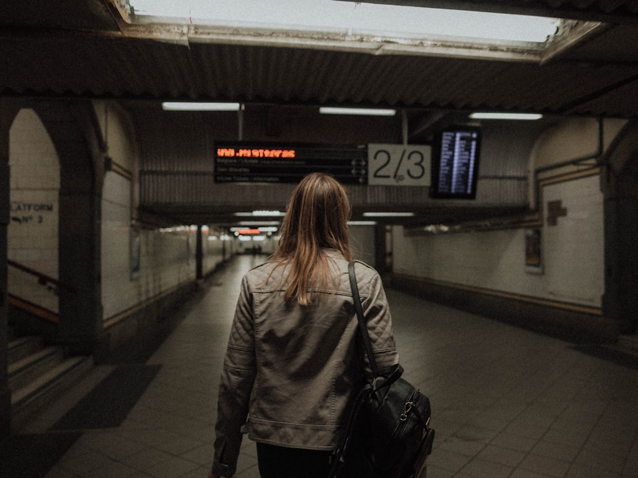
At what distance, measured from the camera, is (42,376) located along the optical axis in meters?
5.29

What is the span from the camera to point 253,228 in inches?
904

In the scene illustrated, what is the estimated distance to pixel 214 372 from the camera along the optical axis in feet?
20.6

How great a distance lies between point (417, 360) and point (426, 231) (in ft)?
31.7

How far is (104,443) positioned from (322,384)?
3.40 metres

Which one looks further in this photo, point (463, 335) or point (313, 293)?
point (463, 335)

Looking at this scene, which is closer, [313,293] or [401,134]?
[313,293]

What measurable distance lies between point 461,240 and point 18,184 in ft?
37.2

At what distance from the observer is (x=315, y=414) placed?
4.76ft

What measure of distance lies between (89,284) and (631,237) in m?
8.89

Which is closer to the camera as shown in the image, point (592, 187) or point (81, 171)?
point (81, 171)

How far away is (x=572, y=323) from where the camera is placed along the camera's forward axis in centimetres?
858

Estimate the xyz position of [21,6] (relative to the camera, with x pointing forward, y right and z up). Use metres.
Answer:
(2.19, -1.50, 1.18)

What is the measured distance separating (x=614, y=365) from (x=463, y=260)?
6.99 m

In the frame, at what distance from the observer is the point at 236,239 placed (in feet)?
183

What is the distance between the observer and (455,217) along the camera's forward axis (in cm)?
1275

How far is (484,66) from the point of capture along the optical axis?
9.98 feet

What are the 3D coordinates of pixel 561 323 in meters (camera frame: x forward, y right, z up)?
(8.89, 4.92, -1.71)

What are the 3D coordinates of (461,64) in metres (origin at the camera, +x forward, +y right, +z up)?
(3.03, 0.99, 1.21)

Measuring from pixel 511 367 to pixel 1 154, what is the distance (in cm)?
684

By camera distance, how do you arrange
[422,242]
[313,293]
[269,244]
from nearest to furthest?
[313,293]
[422,242]
[269,244]

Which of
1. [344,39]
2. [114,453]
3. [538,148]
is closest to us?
[344,39]

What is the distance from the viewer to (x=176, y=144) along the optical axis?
27.7 ft
